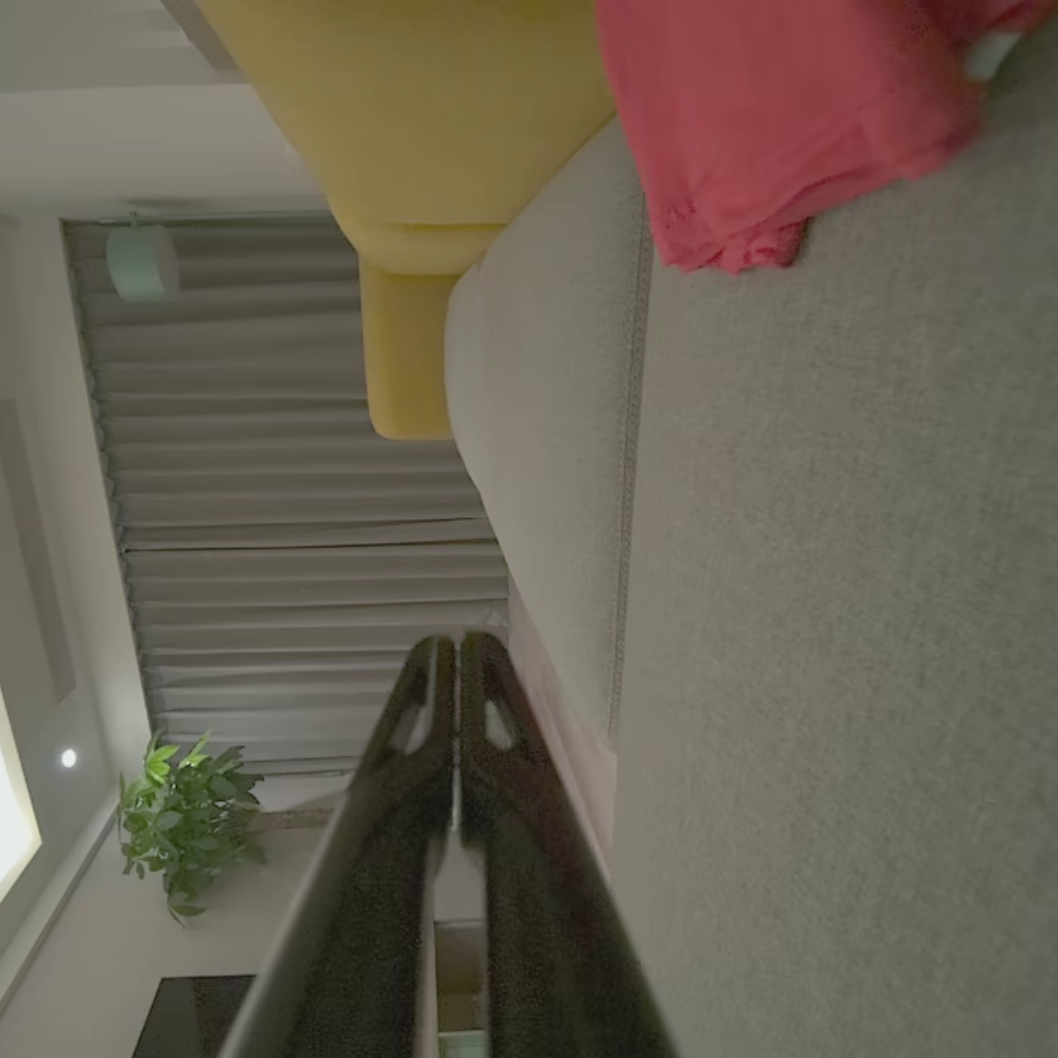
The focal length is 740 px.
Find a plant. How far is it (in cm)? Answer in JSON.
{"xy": [185, 812], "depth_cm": 326.2}
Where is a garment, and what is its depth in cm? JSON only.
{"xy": [791, 99], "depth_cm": 16.3}
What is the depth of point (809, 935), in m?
0.22
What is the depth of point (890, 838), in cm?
17.9
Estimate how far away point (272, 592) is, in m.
3.91
